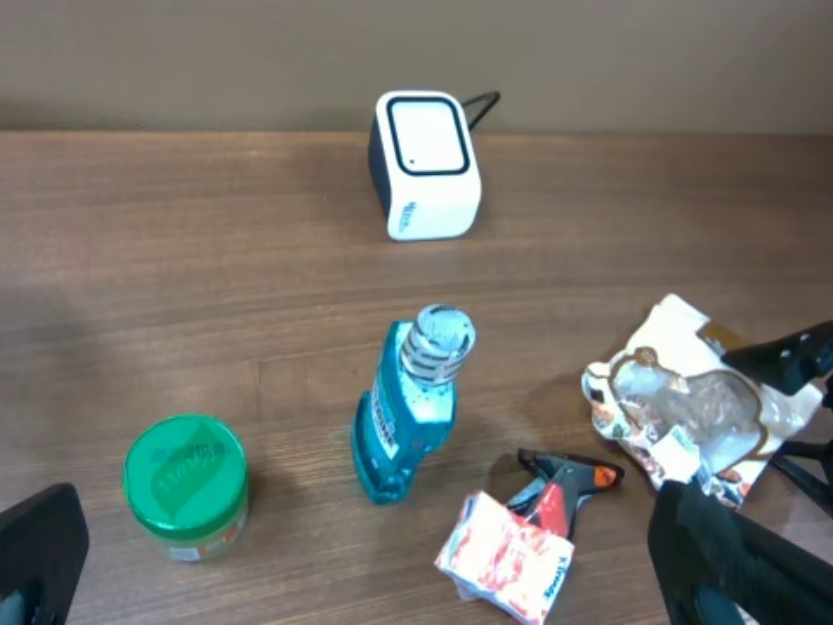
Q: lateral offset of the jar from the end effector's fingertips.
left 10.2 cm
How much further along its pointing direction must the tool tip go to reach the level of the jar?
17.3 cm
